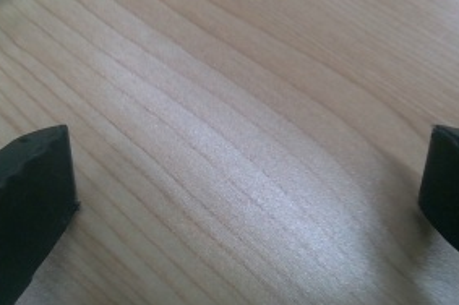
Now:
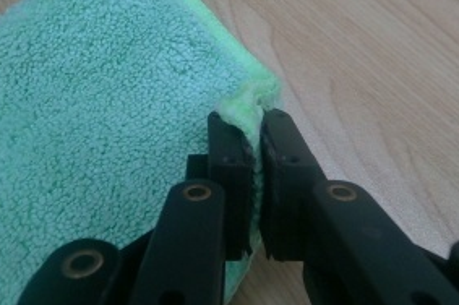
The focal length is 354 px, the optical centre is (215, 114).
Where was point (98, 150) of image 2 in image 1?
out of view
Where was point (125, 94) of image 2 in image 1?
out of view
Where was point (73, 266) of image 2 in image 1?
on the gripper
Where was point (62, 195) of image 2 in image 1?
out of view
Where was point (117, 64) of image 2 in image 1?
out of view
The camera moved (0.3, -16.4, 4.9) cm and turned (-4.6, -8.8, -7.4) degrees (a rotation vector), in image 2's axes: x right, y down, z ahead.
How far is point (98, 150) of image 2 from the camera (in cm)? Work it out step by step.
In image 1: out of view, so can't triangulate
Depth by eye ~ 9.4 cm
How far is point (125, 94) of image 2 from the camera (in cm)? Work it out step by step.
In image 1: out of view, so can't triangulate
Depth by eye ~ 9.8 cm
